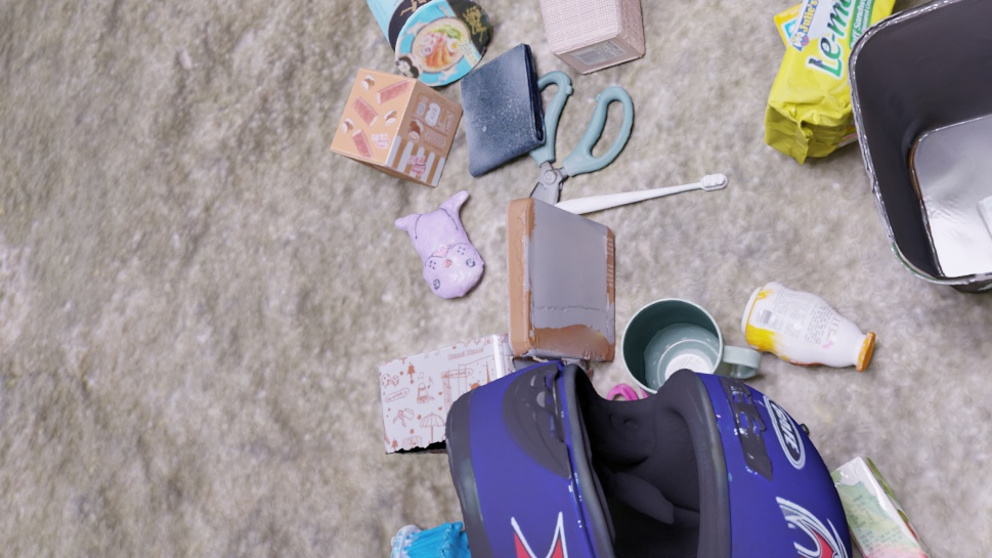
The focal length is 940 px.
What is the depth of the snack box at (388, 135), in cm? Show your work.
Opposite edges: (344, 105), (451, 144)
Actual size across the line of sight ~ 12.0 cm
Apparent size = sqrt((451 - 344)**2 + (144 - 105)**2) = 114 px
Depth = focal length * actual size / apparent size = 940 * 12.0 / 114 = 98.9 cm
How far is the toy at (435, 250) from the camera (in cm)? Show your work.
Opposite edges: (424, 213), (461, 297)
Actual size across the line of sight ~ 9.5 cm
Apparent size = sqrt((461 - 424)**2 + (297 - 213)**2) = 92 px
Depth = focal length * actual size / apparent size = 940 * 9.5 / 92 = 97.1 cm
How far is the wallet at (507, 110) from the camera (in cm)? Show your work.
Opposite edges: (526, 44), (474, 176)
Actual size across the line of sight ~ 14.8 cm
Apparent size = sqrt((526 - 474)**2 + (176 - 44)**2) = 142 px
Depth = focal length * actual size / apparent size = 940 * 14.8 / 142 = 98.0 cm
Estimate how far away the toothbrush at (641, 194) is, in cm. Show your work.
Opposite edges: (563, 209), (728, 179)
Actual size across the line of sight ~ 16.3 cm
Apparent size = sqrt((728 - 563)**2 + (209 - 179)**2) = 168 px
Depth = focal length * actual size / apparent size = 940 * 16.3 / 168 = 91.2 cm
